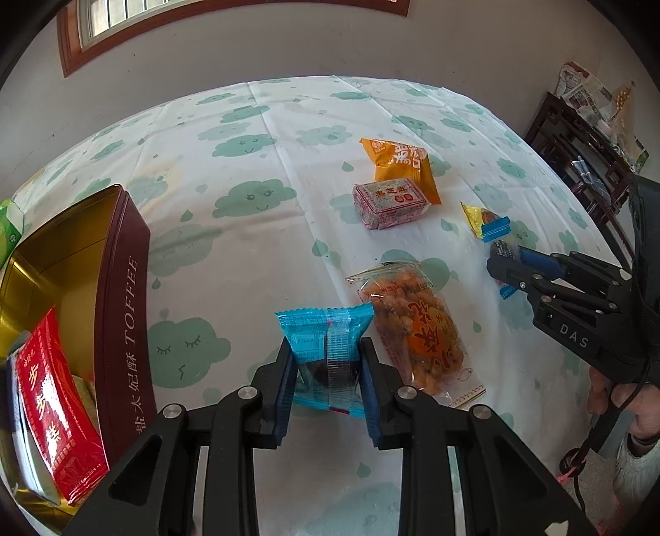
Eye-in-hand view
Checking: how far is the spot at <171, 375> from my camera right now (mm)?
around 121 mm
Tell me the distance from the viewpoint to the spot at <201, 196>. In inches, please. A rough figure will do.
around 8 in
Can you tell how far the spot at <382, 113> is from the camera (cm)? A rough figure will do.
around 31 cm
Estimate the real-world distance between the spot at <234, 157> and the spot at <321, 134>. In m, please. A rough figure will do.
around 0.10 m
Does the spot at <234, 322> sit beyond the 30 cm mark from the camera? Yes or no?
no
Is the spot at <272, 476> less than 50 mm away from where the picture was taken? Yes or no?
no
